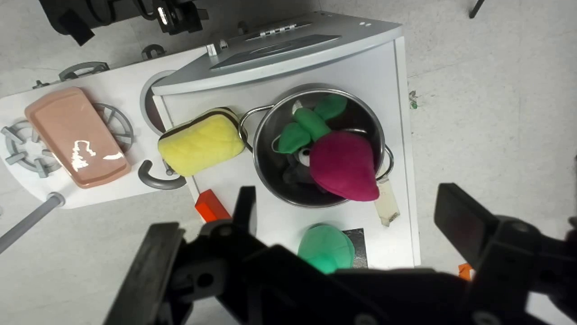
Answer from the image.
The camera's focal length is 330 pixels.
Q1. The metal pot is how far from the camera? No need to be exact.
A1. 329 millimetres

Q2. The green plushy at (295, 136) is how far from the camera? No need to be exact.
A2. 321 millimetres

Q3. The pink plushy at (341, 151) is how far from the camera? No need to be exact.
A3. 296 millimetres

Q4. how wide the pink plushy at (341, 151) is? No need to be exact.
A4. 58 millimetres

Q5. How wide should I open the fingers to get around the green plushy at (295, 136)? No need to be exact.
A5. 31 millimetres

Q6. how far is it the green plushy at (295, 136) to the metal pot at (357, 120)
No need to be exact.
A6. 65 millimetres

